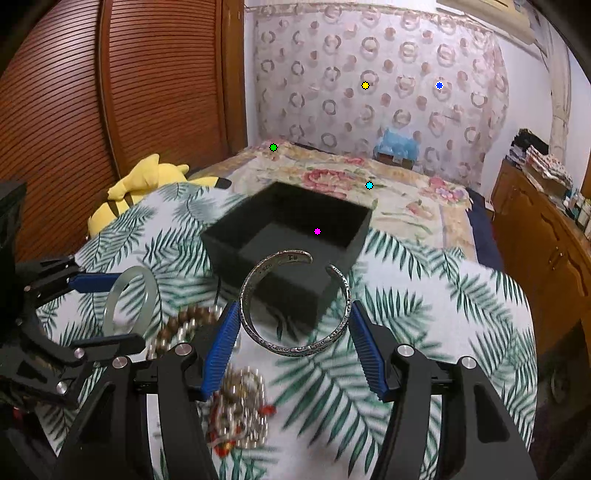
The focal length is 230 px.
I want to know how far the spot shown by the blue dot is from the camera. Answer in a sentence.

From where the picture was taken, the spot shown by the blue dot is about 118.0 cm away.

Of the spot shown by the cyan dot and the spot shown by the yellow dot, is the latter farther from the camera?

Yes.

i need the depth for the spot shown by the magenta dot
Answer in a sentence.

From where the picture was taken, the spot shown by the magenta dot is about 28.0 cm away.

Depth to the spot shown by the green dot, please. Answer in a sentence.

By my estimate, the spot shown by the green dot is 134.2 cm from the camera.

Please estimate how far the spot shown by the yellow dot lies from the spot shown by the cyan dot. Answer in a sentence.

The distance of the spot shown by the yellow dot from the spot shown by the cyan dot is about 116.5 cm.

